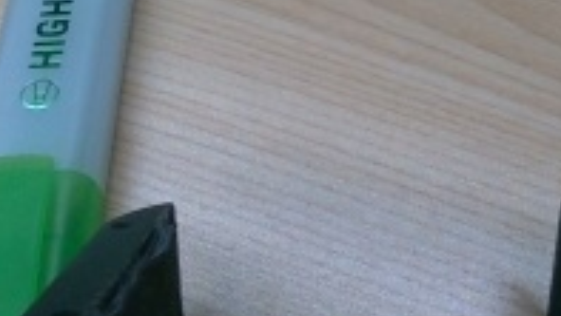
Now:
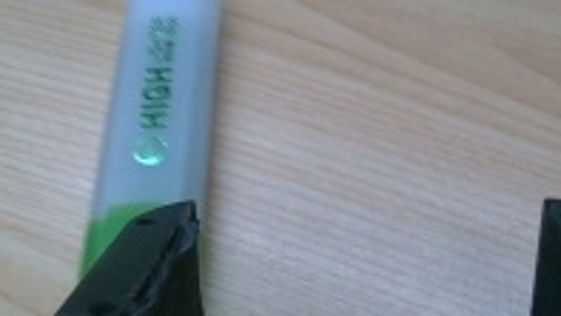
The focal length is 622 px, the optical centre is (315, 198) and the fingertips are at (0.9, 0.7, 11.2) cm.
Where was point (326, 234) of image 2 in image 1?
[252, 196]
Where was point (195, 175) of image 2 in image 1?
[95, 125]
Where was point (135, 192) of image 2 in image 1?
[19, 143]
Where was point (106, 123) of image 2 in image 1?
out of view
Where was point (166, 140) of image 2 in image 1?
[60, 82]
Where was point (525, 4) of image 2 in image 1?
out of view
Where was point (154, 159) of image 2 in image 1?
[45, 105]
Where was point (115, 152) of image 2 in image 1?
out of view
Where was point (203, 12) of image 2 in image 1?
out of view
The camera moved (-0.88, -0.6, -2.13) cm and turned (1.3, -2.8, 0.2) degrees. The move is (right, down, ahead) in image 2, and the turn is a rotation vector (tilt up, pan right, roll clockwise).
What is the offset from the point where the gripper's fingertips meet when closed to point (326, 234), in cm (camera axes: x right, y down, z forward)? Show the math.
In image 1: (252, 196)
Lens distortion: small
With the camera's turn undone = (252, 196) rotated by (-1.3, 2.8, -0.2) degrees = (283, 210)
Disparity in x = 283 - 326 = -43 px
Pixels from centre = 283 - 315 = -32 px
Depth = (focal length × move right - pixels from centre × move ahead) / disparity = (622 × (-0.88) - (-32) × (-2.13)) / (-43) = (-547.36 - 68.16) / (-43) = -615.52 / (-43) = 14.3 cm
Right of the camera = (x - centre x) × depth / focal length = (326 - 315) × 14.3 / 622 = 0.3 cm
Down from the camera = (y - centre y) × depth / focal length = (234 - 198) × 14.3 / 622 = 0.8 cm
Offset = (right, down, depth) - fingertips = (0.3, 0.8, 14.3) - (0.9, 0.7, 11.2) = (-0.6, 0.1, 3.1) cm
Between the fingers? no
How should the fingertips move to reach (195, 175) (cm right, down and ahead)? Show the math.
In image 1: (95, 125)
Lens distortion: small
With the camera's turn undone = (95, 125) rotated by (-1.3, 2.8, -0.2) degrees = (129, 141)
Disparity in x = 129 - 195 = -66 px
Pixels from centre = 129 - 315 = -186 px
Depth = (focal length × move right - pixels from centre × move ahead) / disparity = (622 × (-0.88) - (-186) × (-2.13)) / (-66) = (-547.36 - 396.18) / (-66) = -943.54 / (-66) = 14.3 cm
Right of the camera = (x - centre x) × depth / focal length = (195 - 315) × 14.3 / 622 = -2.8 cm
Down from the camera = (y - centre y) × depth / focal length = (175 - 198) × 14.3 / 622 = -0.5 cm
Offset = (right, down, depth) - fingertips = (-2.8, -0.5, 14.3) - (0.9, 0.7, 11.2) = (-3.7, -1.2, 3.1) cm
Between the fingers? no
